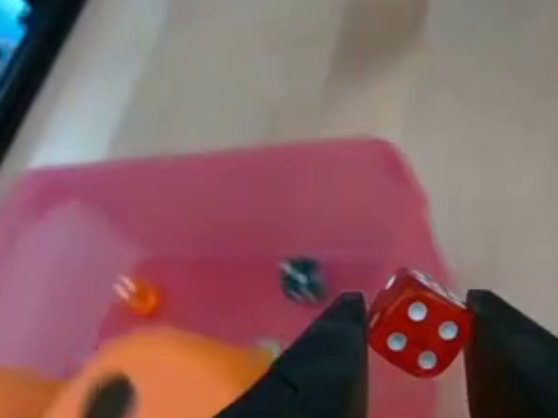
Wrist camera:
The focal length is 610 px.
Q: Looking at this photo, would you say the surface at (x=70, y=237) is nearer to the camera than the surface at (x=335, y=333)? (Y/N)
A: N
Q: Would the surface at (x=536, y=131) be farther from the viewpoint than the tiny red die at (x=417, y=331)? (Y/N)
A: Y
Q: Depth-wise, how much farther is the surface at (x=129, y=108) than the surface at (x=394, y=63) in centimeters?
A: Around 8.7cm
Q: is the surface at (x=195, y=358) behind the surface at (x=178, y=131) depth-wise
(Y/N)
A: N
Q: Tell me the distance between the surface at (x=70, y=237) and the tiny red die at (x=417, y=331). Use centimeters.
A: Around 26.0cm
